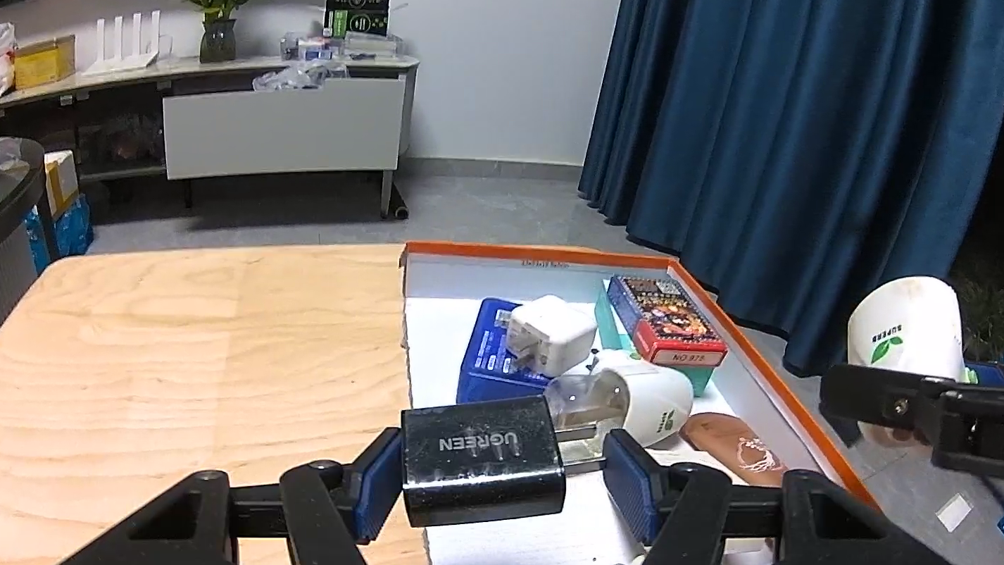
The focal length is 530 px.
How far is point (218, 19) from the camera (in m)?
1.10
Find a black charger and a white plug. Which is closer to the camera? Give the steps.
Black charger: at (481, 461), depth ≈ 13.9 cm
White plug: at (551, 334), depth ≈ 29.1 cm
Comparison: 13.9 < 29.1
Answer: black charger
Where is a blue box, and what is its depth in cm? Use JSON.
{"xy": [491, 358], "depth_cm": 31.0}
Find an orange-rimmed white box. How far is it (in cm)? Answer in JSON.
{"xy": [734, 375], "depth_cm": 35.3}
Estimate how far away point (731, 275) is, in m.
1.28
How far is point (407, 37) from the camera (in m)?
1.53
